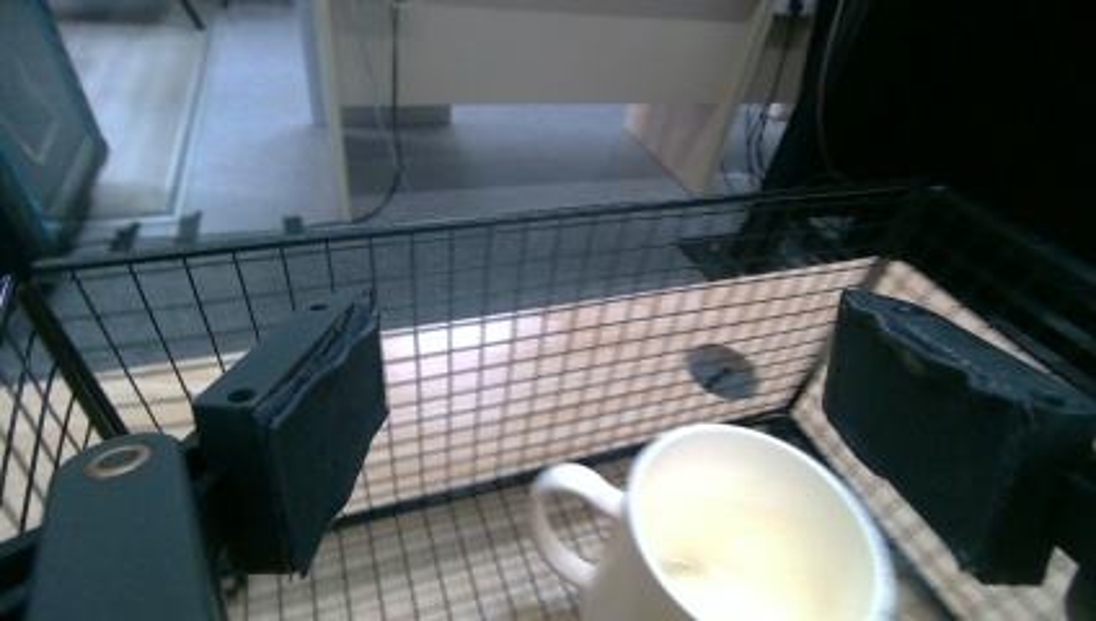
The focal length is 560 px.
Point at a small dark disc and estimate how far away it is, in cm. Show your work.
Pixel: (719, 371)
Opposite edges: (688, 354), (752, 387)
Apparent size = sqrt((752 - 688)^2 + (387 - 354)^2) = 72 px
Physical size ≈ 4.6 cm
Distance from the camera = focal length * physical size / apparent size = 560 * 4.6 / 72 = 35.8 cm
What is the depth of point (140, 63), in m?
2.10
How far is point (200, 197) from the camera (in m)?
1.51
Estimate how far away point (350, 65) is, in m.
1.33
